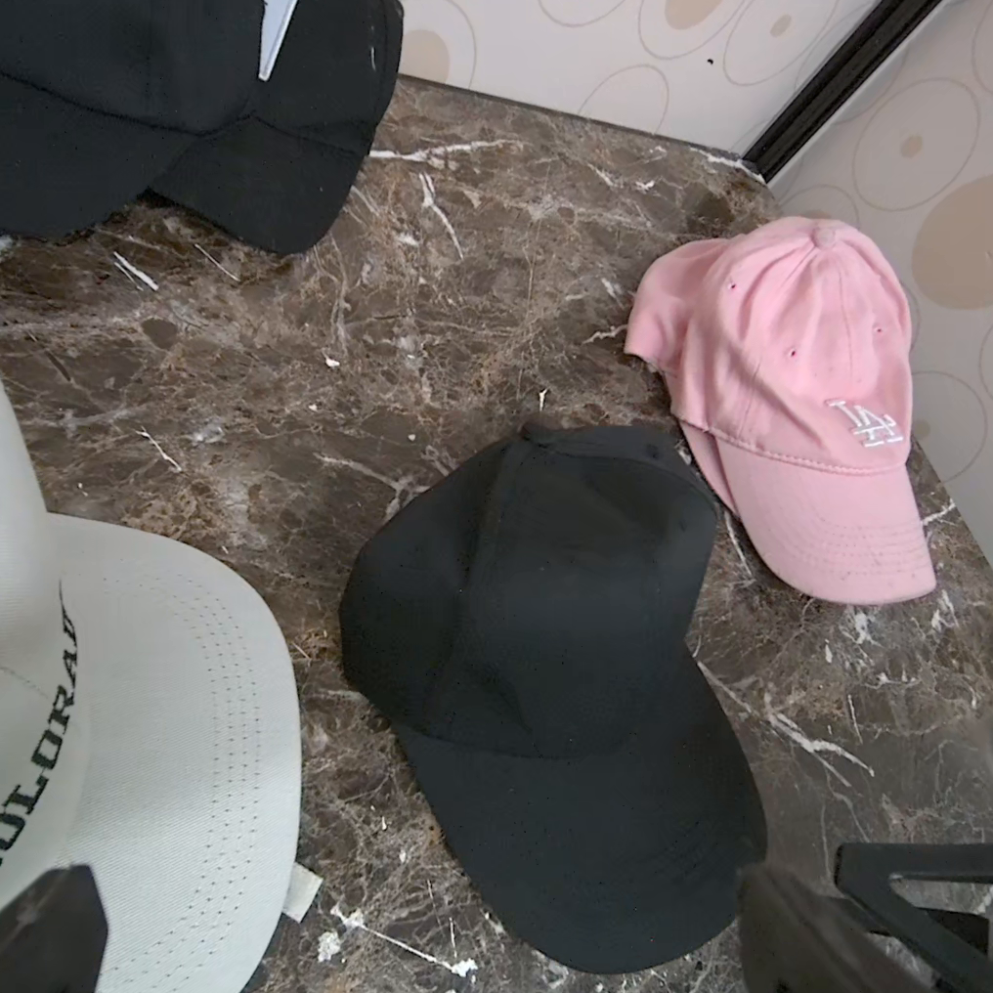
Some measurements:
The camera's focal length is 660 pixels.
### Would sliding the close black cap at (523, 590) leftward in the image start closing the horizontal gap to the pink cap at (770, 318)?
no

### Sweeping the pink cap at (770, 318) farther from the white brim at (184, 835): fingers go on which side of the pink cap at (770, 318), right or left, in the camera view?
left

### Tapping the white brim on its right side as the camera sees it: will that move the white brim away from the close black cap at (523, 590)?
yes

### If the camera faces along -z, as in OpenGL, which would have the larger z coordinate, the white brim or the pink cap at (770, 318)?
the white brim

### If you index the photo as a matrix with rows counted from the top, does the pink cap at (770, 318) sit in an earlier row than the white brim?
yes

